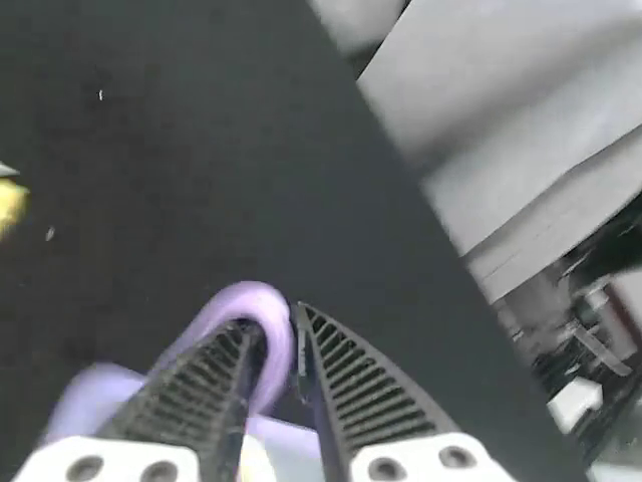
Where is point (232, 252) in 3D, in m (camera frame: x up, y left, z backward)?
(-0.011, 0.065, -0.351)

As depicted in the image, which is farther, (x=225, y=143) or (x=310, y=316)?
(x=225, y=143)

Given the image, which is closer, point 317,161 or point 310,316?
point 310,316

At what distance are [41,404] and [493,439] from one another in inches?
13.83

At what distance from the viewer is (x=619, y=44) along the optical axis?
1.277 feet

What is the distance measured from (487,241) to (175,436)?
50.9 centimetres

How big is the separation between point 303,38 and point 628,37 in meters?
0.29

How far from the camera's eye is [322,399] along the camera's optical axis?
0.317ft

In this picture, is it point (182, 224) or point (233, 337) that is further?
point (182, 224)

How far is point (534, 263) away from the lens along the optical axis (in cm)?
53.4

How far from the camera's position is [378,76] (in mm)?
507

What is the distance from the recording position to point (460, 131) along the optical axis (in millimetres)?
500

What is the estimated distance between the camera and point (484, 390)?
41.2cm

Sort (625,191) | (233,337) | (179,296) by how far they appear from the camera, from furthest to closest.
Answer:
(625,191) > (179,296) > (233,337)

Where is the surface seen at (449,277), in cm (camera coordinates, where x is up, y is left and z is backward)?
(-3.8, -12.9, -43.7)

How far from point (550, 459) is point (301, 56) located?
0.44 metres

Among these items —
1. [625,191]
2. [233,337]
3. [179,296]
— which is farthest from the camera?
[625,191]

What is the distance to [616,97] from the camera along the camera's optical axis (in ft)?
1.33

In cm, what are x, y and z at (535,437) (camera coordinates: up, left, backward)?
(-18.2, -20.1, -41.8)

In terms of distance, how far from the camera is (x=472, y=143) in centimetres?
50.0

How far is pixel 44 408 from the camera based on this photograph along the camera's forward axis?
0.27 metres

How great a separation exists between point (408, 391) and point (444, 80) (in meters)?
0.45

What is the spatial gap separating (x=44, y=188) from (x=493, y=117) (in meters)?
0.41
